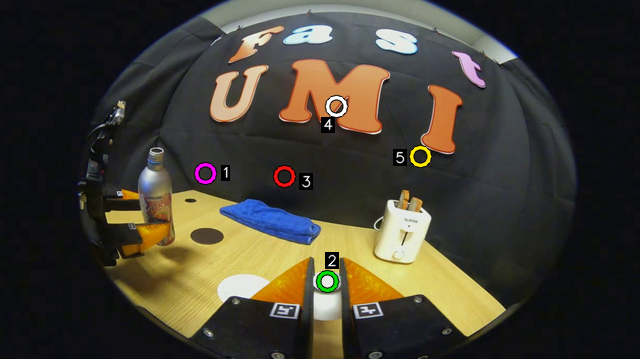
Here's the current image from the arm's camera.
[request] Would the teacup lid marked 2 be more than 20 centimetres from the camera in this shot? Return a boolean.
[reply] false
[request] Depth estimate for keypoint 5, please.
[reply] around 50.4 centimetres
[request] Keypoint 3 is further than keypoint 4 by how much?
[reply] around 10.2 centimetres
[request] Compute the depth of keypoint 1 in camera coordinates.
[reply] around 67.5 centimetres
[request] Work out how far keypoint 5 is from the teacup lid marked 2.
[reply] around 55.8 centimetres
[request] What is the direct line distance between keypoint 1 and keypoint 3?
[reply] around 41.6 centimetres
